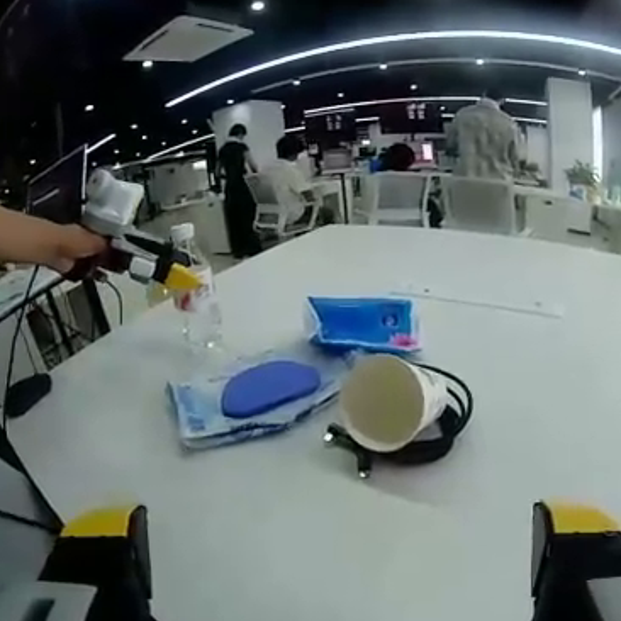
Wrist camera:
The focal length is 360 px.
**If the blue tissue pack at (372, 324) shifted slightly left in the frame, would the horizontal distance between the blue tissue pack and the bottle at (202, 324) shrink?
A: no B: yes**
B

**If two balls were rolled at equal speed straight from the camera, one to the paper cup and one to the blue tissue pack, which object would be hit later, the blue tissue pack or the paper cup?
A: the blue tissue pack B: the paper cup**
A

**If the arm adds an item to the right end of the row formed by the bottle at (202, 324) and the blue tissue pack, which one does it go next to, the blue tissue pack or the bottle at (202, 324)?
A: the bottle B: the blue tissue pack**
B

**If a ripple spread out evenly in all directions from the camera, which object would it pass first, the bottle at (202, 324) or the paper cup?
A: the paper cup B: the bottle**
A

